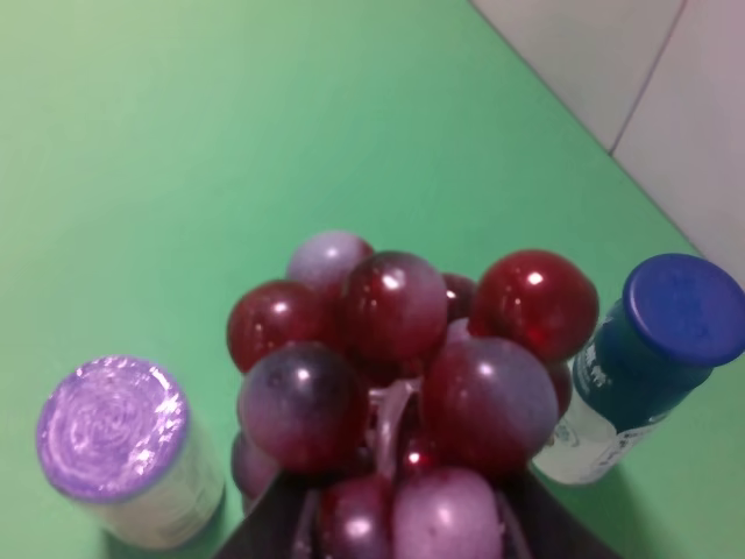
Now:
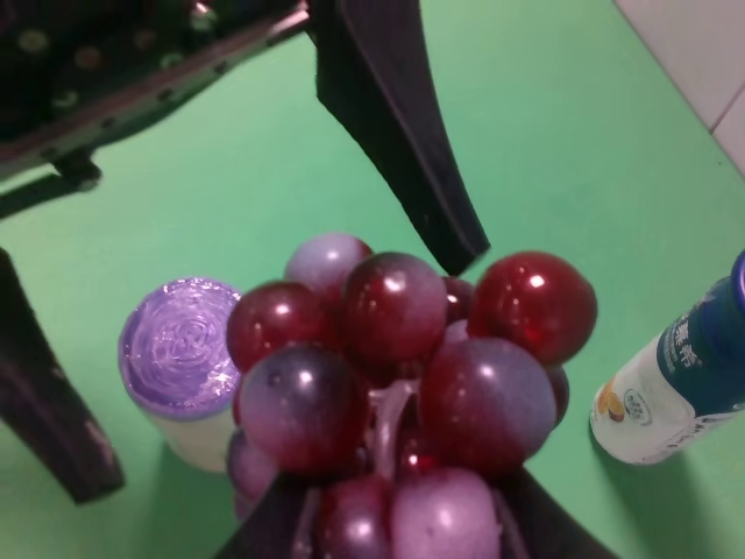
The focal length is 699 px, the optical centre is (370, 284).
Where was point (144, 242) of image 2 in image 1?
[66, 322]
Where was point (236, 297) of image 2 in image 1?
[154, 370]
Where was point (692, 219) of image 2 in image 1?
[602, 239]
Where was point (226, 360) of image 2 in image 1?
[147, 437]
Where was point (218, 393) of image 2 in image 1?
[141, 471]
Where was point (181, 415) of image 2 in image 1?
[105, 498]
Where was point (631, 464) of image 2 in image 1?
[571, 484]
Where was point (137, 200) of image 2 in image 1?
[56, 281]
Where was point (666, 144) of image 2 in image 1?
[570, 170]
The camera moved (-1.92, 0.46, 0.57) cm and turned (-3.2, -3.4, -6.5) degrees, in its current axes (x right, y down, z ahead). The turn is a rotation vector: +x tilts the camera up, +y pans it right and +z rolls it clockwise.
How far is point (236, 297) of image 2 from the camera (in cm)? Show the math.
In image 1: (154, 370)
Lens distortion: small
With the camera's turn undone = (154, 370) rotated by (3.2, 3.4, 6.5) degrees = (193, 307)
Parallax in x = 193 − 236 = -43 px
Pixels from centre = 193 − 370 = -177 px
Depth = (focal length × move right − pixels from centre × move ahead) ÷ parallax = (699 × (-1.92) − (-177) × 0.57) ÷ (-43) = (-1342.08 − (-100.89)) ÷ (-43) = -1241.19 ÷ (-43) = 28.9 cm
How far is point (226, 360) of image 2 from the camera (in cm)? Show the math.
In image 1: (147, 437)
Lens distortion: small
With the camera's turn undone = (147, 437) rotated by (3.2, 3.4, 6.5) degrees = (181, 371)
Parallax in x = 181 − 226 = -45 px
Pixels from centre = 181 − 370 = -189 px
Depth = (focal length × move right − pixels from centre × move ahead) ÷ parallax = (699 × (-1.92) − (-189) × 0.57) ÷ (-45) = (-1342.08 − (-107.73)) ÷ (-45) = -1234.35 ÷ (-45) = 27.4 cm
